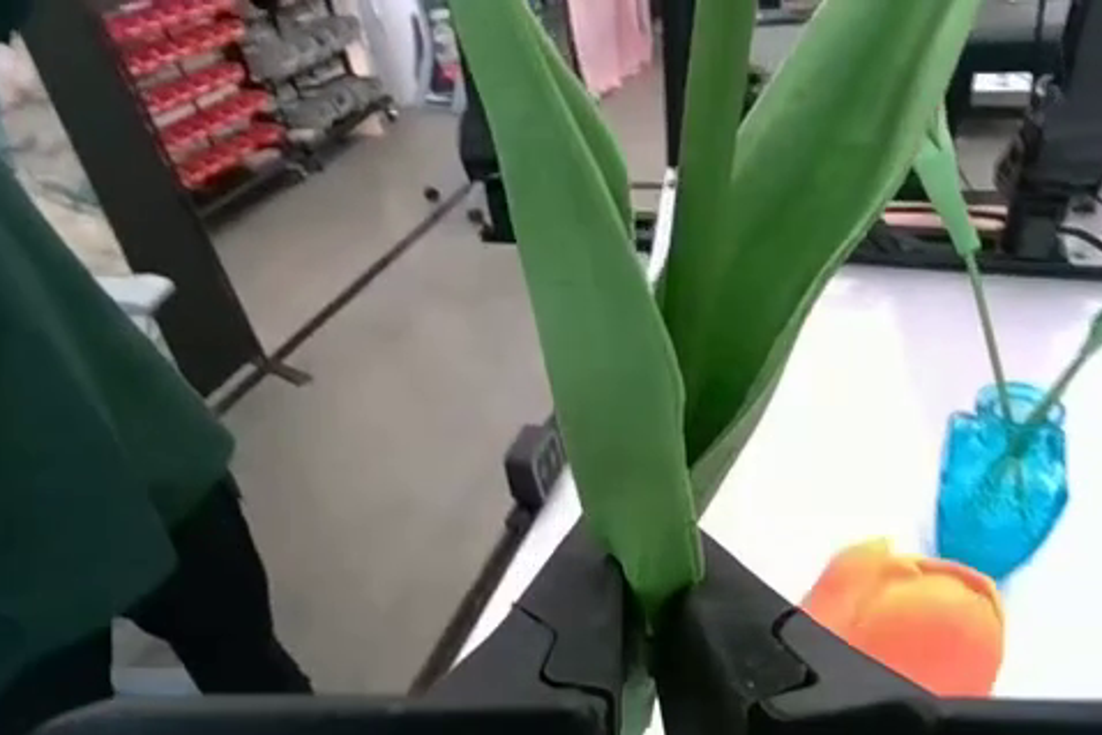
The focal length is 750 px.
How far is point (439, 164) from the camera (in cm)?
408.3
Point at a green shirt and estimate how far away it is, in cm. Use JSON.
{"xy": [24, 445], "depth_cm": 57.4}
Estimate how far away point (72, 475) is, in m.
0.61
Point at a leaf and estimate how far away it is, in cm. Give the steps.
Pixel: (602, 335)
Edge pixels: (535, 312), (646, 283)
Apparent size = √((646 - 535)² + (312 - 283)²) = 115 px
Physical size ≈ 1.2 cm
Distance = focal length · physical size / apparent size = 750 · 1.2 / 115 = 7.8 cm
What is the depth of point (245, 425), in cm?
236.8
